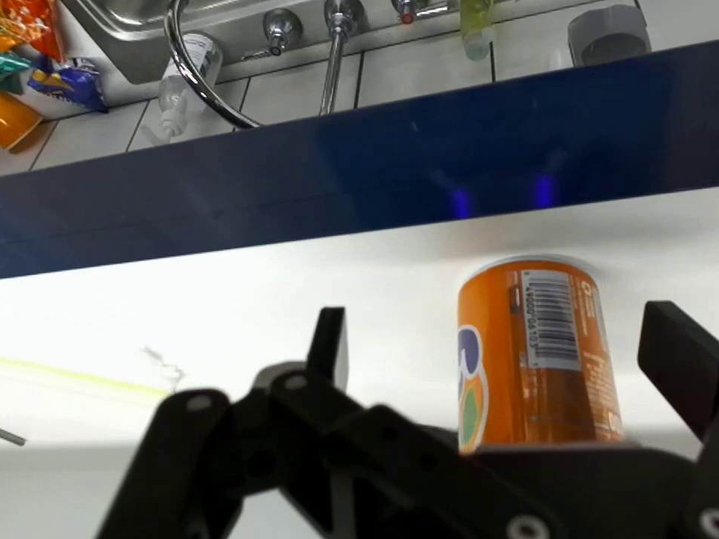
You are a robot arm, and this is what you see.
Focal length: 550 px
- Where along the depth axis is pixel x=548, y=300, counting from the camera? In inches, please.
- 7.7in
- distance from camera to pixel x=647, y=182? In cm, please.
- 17.8cm
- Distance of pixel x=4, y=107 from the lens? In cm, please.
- 99.2cm
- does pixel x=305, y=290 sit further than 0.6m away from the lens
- no
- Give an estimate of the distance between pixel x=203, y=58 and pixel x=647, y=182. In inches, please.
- 32.0in
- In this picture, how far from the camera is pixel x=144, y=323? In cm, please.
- 28.2cm
